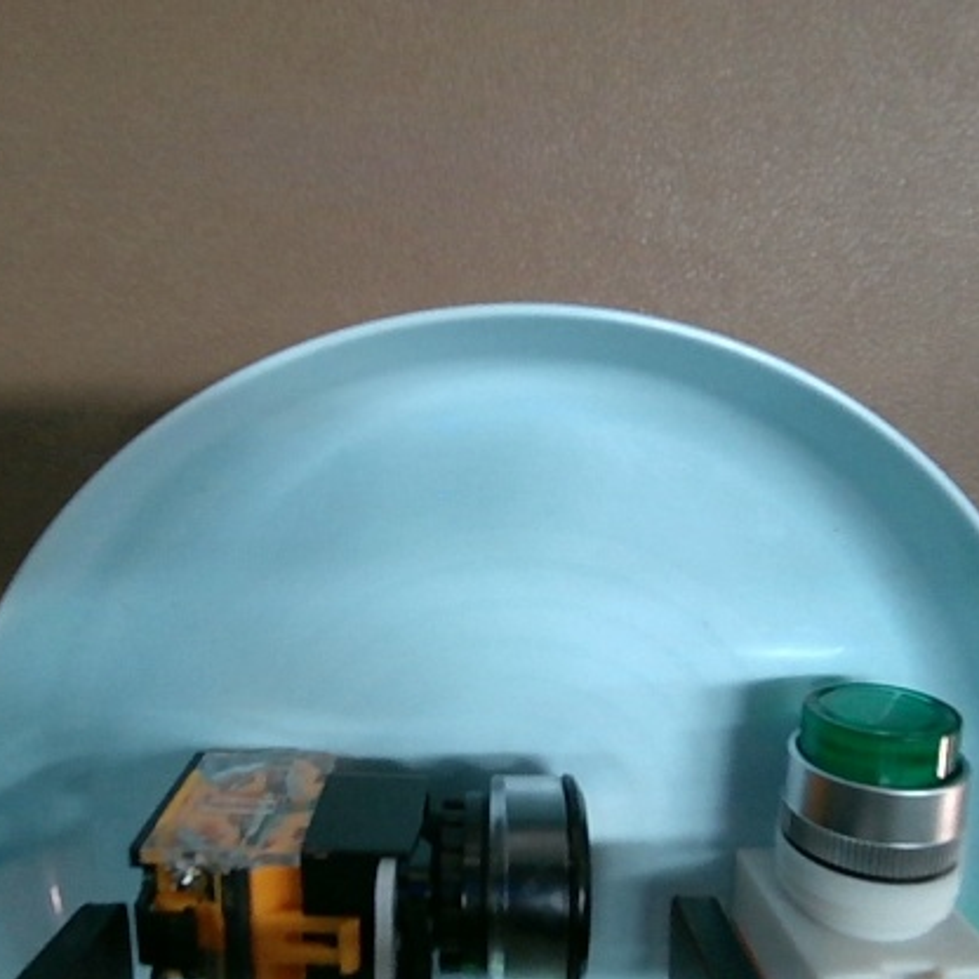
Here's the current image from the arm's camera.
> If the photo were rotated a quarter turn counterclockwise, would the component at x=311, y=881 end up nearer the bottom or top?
bottom
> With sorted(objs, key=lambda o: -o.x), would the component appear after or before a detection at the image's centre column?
after
